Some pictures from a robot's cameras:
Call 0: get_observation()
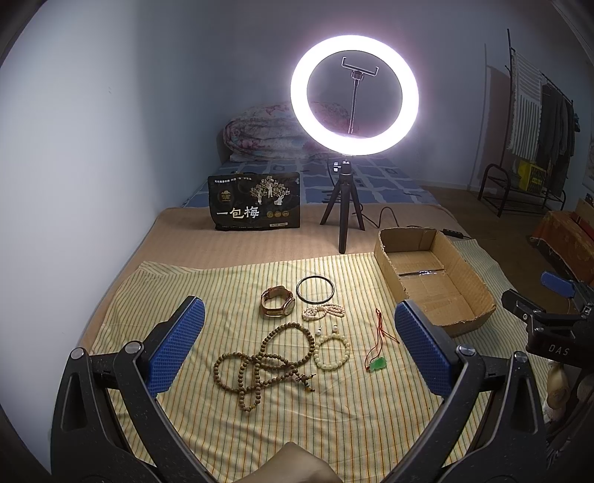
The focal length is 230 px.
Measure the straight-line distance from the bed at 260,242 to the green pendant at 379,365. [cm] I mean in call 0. 38.3 centimeters
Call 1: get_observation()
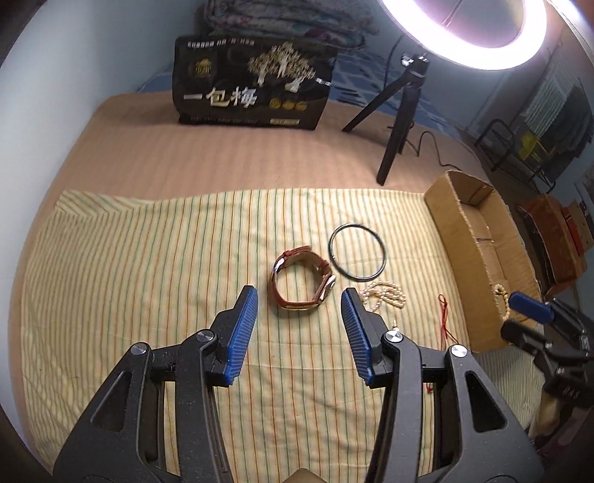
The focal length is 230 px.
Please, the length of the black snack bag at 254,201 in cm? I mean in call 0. 23.4 centimeters
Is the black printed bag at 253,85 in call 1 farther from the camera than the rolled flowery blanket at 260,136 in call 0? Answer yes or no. no
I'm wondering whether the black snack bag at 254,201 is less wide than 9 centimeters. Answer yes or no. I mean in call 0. no
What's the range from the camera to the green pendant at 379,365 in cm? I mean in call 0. 27.9 centimeters
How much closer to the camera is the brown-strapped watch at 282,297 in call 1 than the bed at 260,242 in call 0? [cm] 34.6 centimeters
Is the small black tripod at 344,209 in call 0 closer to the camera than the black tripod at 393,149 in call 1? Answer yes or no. no
